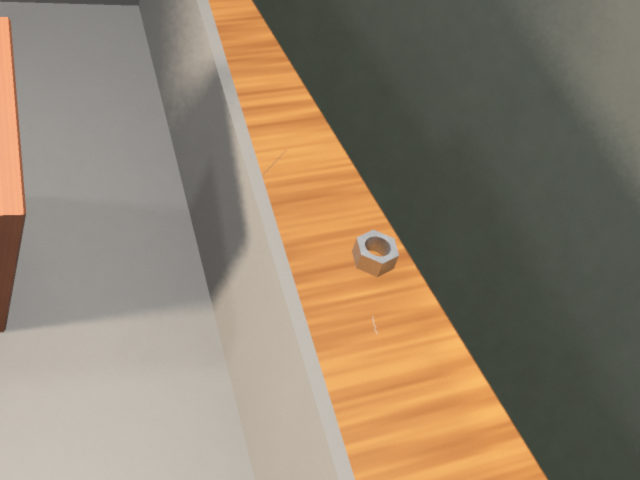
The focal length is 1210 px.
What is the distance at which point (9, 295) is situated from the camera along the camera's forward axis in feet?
1.295

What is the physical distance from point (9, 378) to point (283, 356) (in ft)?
0.340

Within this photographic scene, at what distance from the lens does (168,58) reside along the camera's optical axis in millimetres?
512

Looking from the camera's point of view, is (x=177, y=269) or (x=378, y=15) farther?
(x=378, y=15)

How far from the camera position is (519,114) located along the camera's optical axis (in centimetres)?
70.9

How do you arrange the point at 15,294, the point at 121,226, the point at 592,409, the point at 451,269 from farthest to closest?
the point at 451,269, the point at 592,409, the point at 121,226, the point at 15,294

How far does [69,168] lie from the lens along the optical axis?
487mm

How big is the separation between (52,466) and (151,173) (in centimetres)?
14.4

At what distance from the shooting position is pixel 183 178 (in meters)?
0.493

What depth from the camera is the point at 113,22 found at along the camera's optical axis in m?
0.557

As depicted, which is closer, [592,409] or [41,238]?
[41,238]

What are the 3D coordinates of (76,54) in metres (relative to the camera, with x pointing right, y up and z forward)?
(-0.107, 0.082, 0.536)

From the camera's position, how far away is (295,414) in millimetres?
362

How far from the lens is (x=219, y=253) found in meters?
0.441

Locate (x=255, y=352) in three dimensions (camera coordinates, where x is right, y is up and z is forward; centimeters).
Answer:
(-2.1, -3.7, 40.1)

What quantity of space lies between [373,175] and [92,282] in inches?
17.75

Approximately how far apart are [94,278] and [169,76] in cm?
10.5
